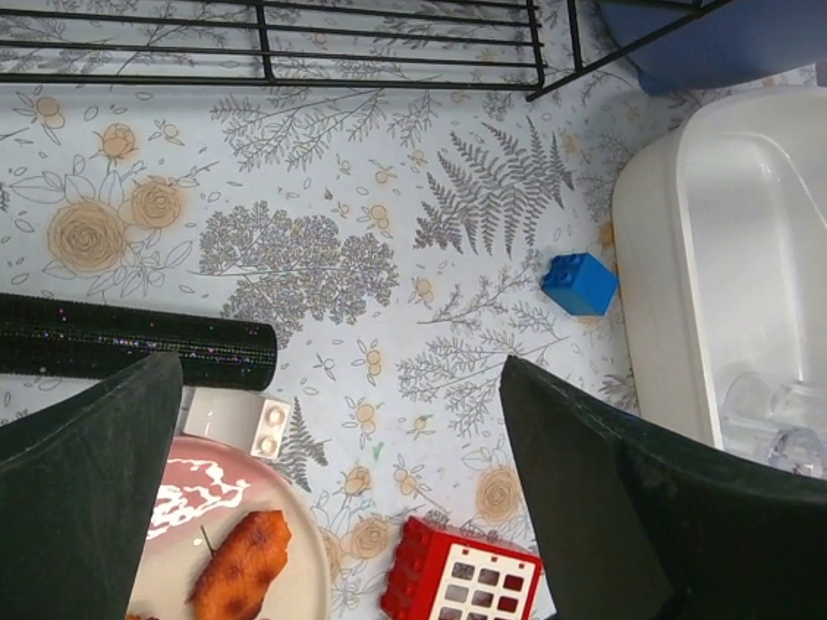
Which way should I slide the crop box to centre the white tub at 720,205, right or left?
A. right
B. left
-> A
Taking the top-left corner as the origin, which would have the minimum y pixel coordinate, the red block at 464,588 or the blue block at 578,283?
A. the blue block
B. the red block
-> A
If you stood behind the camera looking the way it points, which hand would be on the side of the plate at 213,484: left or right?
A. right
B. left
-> B
